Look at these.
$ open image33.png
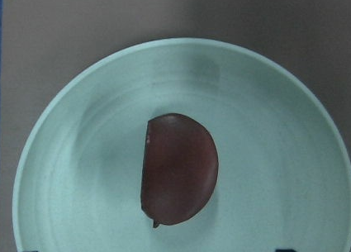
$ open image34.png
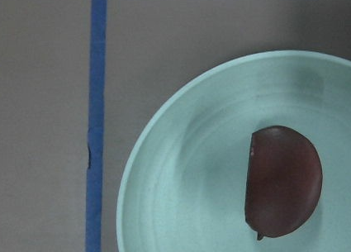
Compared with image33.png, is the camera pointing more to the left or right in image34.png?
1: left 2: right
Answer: 1
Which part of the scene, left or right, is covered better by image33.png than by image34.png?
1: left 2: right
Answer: 2
